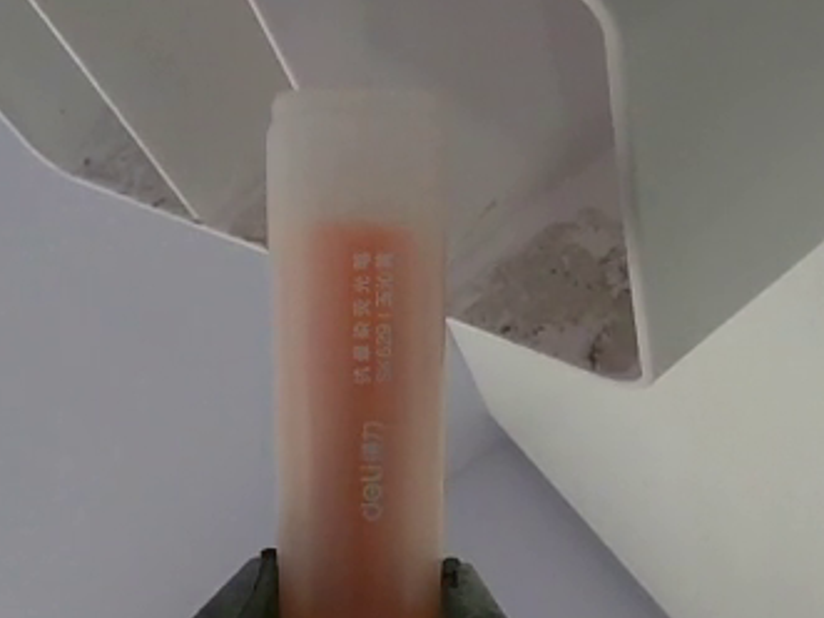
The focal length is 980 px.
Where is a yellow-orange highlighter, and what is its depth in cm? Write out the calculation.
Pixel: (354, 155)
Edges: (280, 495), (441, 495)
Apparent size = 441 - 280 = 161 px
Physical size ≈ 2.2 cm
Distance from the camera = focal length × physical size / apparent size = 980 × 2.2 / 161 = 13.4 cm
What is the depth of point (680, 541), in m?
0.59
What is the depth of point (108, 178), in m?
0.23
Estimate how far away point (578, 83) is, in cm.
17.2
